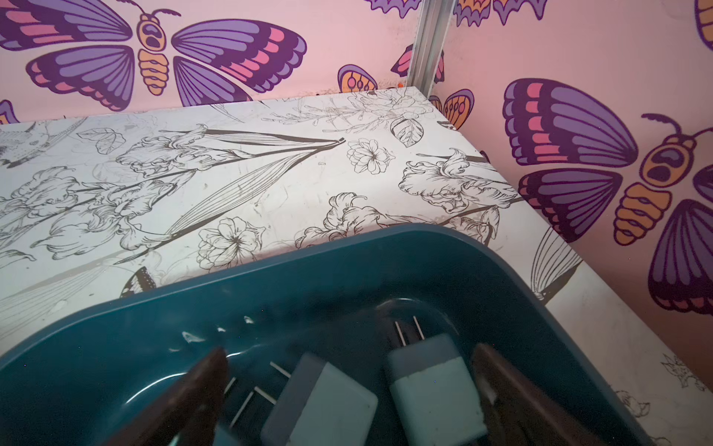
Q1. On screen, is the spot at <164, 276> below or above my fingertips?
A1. above

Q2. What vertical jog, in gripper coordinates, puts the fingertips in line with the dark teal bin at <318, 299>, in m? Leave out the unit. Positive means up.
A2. -0.028

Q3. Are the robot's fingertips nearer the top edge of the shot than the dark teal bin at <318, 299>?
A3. no

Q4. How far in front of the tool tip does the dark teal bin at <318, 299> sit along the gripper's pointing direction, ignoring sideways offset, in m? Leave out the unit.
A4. 0.060

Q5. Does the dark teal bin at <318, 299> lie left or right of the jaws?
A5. left

